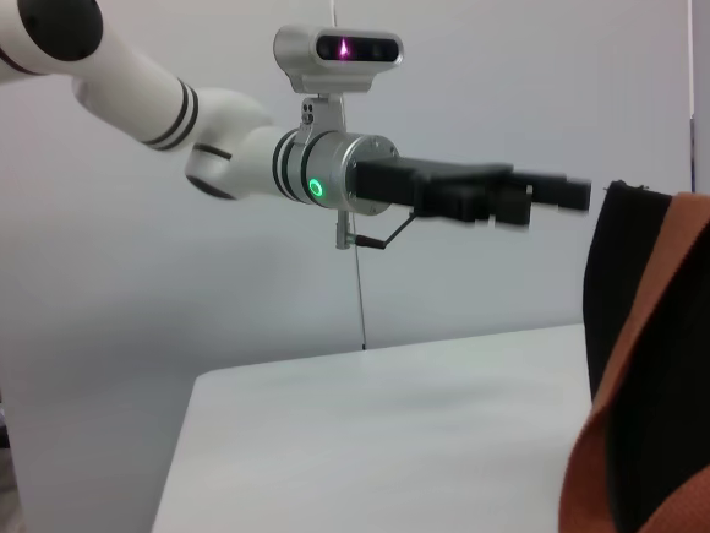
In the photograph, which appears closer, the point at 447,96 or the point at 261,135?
the point at 261,135

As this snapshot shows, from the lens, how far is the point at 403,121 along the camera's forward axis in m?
0.818

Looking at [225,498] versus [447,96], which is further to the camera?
[447,96]

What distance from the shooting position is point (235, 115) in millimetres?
570

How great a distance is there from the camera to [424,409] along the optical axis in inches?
25.88

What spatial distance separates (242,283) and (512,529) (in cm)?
46.2

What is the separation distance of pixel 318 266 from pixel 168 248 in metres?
0.165

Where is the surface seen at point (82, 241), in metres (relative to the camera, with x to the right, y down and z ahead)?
(-0.290, -0.026, 0.805)

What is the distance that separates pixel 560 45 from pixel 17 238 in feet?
2.038

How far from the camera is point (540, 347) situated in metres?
0.817

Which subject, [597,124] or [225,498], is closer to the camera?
[225,498]

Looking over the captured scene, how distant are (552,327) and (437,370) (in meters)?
0.200

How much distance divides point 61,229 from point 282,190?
363 millimetres

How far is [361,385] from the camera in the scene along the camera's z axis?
0.742 metres

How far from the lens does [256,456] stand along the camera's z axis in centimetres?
59.3

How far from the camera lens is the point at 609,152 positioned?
0.856 meters

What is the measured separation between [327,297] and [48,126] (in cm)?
34.2

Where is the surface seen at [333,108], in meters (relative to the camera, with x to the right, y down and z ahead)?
(-0.015, -0.112, 0.529)

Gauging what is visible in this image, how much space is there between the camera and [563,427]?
1.954 feet

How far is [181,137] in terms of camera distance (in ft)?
1.853

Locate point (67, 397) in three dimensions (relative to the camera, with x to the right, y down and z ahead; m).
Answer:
(-0.316, 0.145, 0.833)
